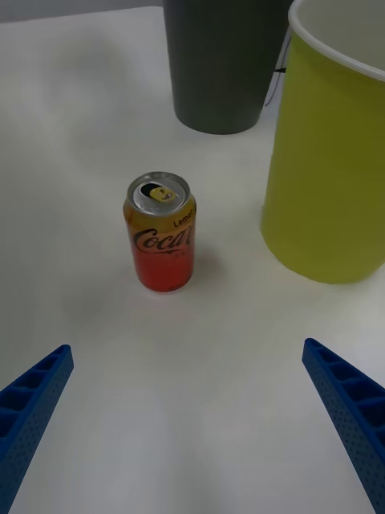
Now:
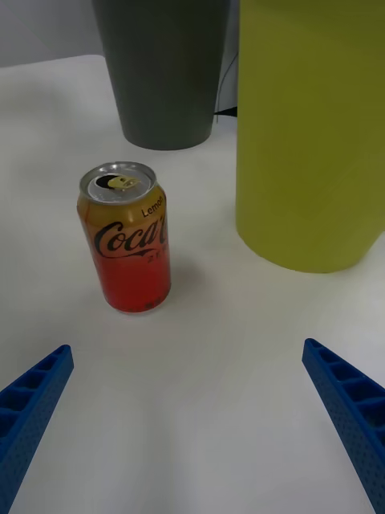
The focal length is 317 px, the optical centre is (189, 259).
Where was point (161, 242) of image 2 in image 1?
[187, 244]
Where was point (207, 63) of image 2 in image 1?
[263, 56]
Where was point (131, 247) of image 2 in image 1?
[162, 247]
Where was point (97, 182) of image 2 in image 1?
[141, 190]
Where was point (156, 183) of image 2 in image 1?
[189, 197]
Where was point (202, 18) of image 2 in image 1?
[265, 12]
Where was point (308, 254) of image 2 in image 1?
[318, 266]
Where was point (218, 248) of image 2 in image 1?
[241, 244]
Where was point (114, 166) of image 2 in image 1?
[157, 175]
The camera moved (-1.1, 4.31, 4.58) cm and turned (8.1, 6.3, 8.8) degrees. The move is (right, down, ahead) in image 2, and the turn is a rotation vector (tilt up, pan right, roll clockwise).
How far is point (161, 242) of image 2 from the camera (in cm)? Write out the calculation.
In image 1: (187, 244)
Lens distortion: small
Without the rotation = (187, 244) rotated by (-8.1, -6.3, -8.8) degrees = (153, 292)
Disparity in y = 292 - 242 = 50 px
Pixels from centre = 292 - 259 = 33 px
Depth = (focal length * move down - pixels from centre * move ahead) / disparity = (317 * 4.31 - 33 * 4.58) / 50 = (1366.27 - 151.14) / 50 = 1215.13 / 50 = 24.3 cm
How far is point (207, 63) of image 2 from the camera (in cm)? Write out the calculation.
In image 1: (263, 56)
Lens distortion: too large to triangulate
Depth: about 43.7 cm
